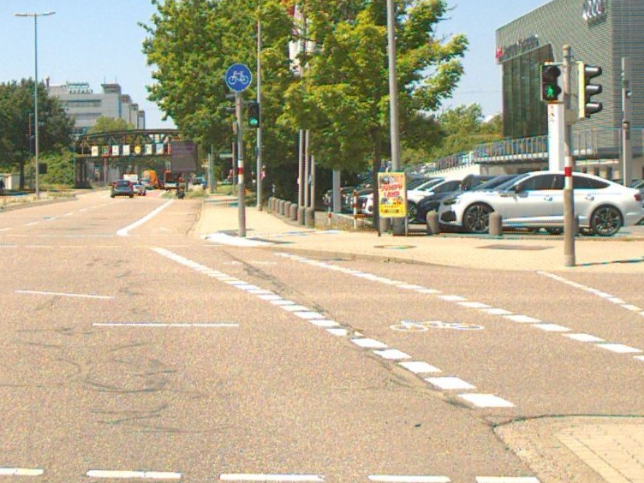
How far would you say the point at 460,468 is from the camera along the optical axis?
23.6 ft

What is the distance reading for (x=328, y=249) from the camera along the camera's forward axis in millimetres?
24684

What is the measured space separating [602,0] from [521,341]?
6672 cm

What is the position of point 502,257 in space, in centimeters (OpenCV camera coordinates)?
(293, 23, 2298)

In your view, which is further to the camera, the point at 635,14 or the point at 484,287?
the point at 635,14

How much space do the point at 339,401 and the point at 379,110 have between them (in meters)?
24.3

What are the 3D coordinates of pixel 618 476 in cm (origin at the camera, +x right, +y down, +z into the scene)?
(145, 109, 700)

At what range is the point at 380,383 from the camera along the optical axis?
9735 millimetres

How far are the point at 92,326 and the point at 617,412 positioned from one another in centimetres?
575

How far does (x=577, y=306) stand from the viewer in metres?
14.9

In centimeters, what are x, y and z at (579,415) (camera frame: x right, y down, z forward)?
(157, 101, 871)

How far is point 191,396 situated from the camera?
30.0 ft

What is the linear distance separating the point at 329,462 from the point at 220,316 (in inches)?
265

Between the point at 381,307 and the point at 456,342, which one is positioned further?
the point at 381,307

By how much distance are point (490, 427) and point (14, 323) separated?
20.7 ft

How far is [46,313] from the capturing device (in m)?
14.1

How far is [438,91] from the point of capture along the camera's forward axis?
31.0 meters

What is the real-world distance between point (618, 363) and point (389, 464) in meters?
4.20

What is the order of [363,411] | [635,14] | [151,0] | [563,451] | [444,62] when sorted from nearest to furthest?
[563,451] → [363,411] → [444,62] → [151,0] → [635,14]

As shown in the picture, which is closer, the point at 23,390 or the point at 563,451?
the point at 563,451

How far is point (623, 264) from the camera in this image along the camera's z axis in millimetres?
21501

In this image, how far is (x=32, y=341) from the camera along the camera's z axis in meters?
11.8

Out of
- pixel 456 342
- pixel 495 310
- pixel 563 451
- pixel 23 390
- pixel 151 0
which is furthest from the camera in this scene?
pixel 151 0
